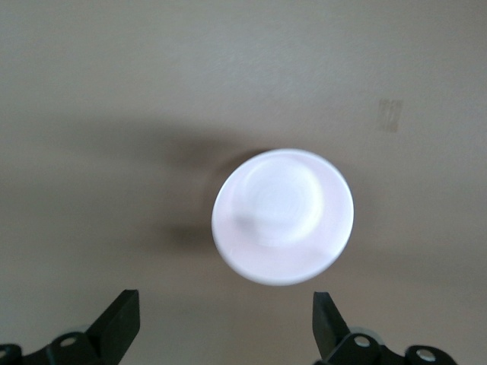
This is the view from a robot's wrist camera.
**Question:** Give the vertical distance between the gripper's pointing direction and the pink bowl seen at (283, 216) in the hand-mounted camera view.
**Answer:** 0.8 inches up.

**Question:** How far forward is the pink bowl seen at (283, 216), measured from the fingertips along where the gripper points?
**Answer:** Around 5.1 inches.

**Question:** Left or right of the claw is the pink bowl seen at (283, 216)?
**Answer:** Right.

